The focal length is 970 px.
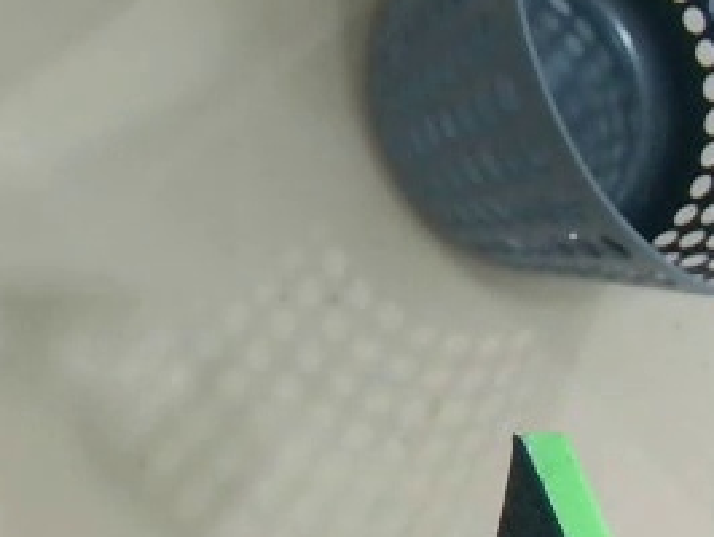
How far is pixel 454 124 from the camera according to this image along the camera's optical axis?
38.5 cm

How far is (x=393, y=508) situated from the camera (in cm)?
48.3

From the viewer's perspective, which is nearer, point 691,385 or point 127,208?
point 127,208

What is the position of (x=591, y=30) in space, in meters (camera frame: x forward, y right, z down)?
(0.533, 0.136, -0.133)

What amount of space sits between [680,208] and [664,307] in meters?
0.06

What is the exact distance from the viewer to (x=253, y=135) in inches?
18.53

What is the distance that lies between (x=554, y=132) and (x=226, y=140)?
205mm

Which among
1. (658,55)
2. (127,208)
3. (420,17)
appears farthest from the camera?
(658,55)

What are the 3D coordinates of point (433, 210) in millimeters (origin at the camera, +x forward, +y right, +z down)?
(476, 38, -28)

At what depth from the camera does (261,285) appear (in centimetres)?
46.7

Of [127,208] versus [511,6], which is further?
[127,208]

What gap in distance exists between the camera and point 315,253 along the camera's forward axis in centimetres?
47.7

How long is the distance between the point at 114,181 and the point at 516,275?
21.4 centimetres

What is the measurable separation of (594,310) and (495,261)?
0.07m

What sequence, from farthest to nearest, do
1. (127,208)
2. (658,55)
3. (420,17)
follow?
1. (658,55)
2. (127,208)
3. (420,17)

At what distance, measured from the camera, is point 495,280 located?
50.8cm

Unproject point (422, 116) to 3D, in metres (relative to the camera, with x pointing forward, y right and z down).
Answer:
(0.416, 0.029, -0.065)

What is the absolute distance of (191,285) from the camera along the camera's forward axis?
1.495ft

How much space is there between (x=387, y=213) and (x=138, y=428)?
6.42 inches

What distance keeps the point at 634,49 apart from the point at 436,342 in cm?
20.6

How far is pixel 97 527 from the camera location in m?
0.43

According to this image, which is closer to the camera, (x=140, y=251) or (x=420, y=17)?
(x=420, y=17)

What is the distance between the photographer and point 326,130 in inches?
19.02
